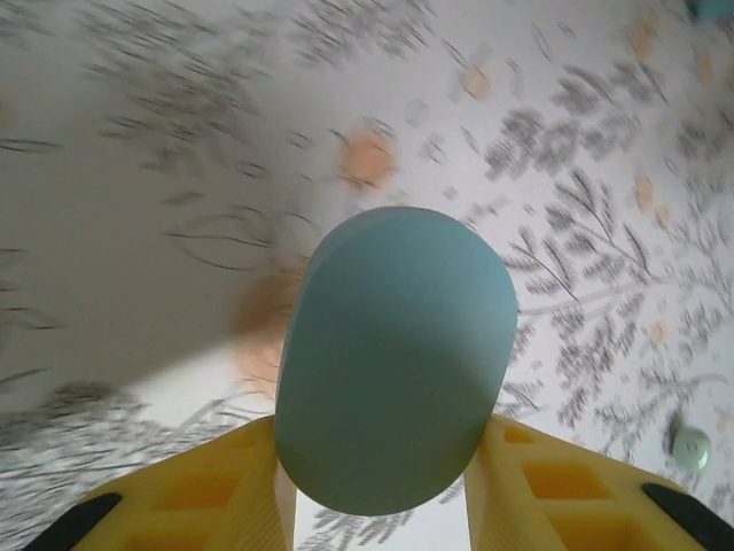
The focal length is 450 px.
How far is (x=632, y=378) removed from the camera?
0.670ft

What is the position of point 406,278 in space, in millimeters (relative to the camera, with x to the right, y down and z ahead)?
(6, 0, 74)

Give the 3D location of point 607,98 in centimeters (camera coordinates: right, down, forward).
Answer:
(9.5, -7.1, 17.7)

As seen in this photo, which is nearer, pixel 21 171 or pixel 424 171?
pixel 21 171

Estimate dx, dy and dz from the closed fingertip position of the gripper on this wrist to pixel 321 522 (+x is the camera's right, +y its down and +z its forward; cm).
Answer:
(-1.7, 4.3, 4.5)

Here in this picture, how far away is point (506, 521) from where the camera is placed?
62mm

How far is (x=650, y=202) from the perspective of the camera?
0.197 metres

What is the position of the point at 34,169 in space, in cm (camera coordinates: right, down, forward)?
(-7.4, -2.3, 9.7)

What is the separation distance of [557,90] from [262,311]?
133 millimetres

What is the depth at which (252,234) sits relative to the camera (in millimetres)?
120

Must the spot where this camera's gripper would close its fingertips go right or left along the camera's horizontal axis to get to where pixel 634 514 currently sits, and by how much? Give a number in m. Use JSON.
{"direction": "right", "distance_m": 0.033}

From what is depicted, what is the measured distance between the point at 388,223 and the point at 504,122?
10.3cm

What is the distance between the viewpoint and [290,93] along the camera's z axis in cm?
12.0

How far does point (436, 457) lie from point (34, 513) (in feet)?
0.313

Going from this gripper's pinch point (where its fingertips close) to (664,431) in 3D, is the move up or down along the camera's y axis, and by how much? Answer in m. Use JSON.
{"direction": "down", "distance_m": 0.043}

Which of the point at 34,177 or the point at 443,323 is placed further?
the point at 34,177

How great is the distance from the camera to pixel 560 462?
7.1 centimetres

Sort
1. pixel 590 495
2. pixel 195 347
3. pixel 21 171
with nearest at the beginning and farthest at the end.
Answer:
pixel 590 495 → pixel 21 171 → pixel 195 347

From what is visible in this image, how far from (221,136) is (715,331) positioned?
258mm

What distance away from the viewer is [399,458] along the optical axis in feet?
0.271

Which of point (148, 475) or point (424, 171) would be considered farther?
point (424, 171)

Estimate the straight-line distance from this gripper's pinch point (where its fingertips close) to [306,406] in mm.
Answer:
24

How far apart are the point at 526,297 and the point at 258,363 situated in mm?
102

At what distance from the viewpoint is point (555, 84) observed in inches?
6.45

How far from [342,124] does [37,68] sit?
72 millimetres

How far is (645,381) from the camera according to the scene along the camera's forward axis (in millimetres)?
209

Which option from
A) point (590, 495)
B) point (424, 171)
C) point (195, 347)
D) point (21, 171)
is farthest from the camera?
point (424, 171)
